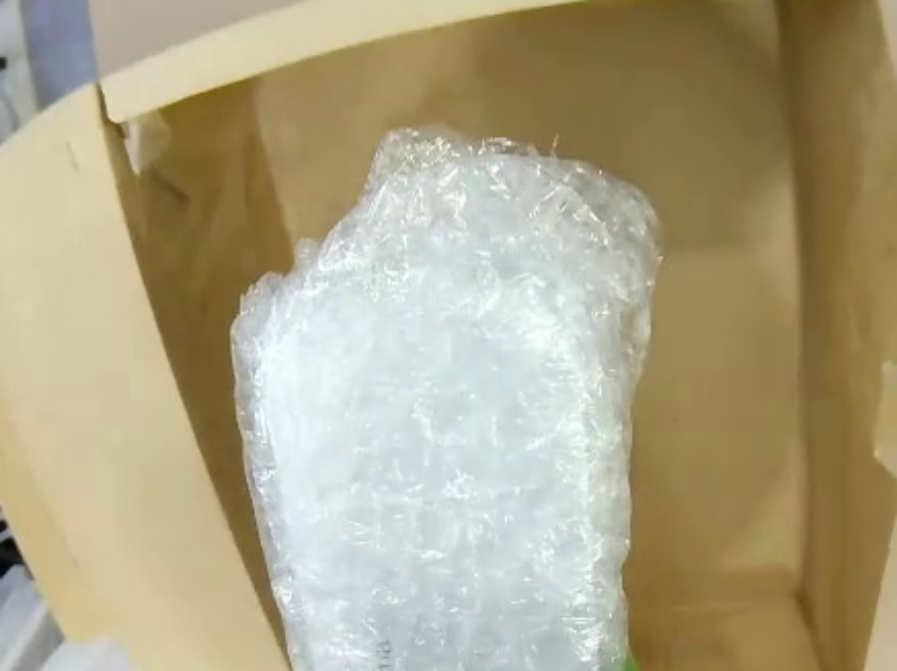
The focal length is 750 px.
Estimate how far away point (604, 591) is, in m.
0.10
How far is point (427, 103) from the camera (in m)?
0.23
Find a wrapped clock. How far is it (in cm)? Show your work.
Pixel: (450, 477)
Edges: (258, 515), (629, 522)
Size in pixels = sqrt((629 - 258)^2 + (522 - 515)^2) = 371 px
True size ≈ 5.4 cm
Distance from the camera = focal length * true size / size in pixels = 750 * 5.4 / 371 = 10.9 cm
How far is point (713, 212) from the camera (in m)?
0.23
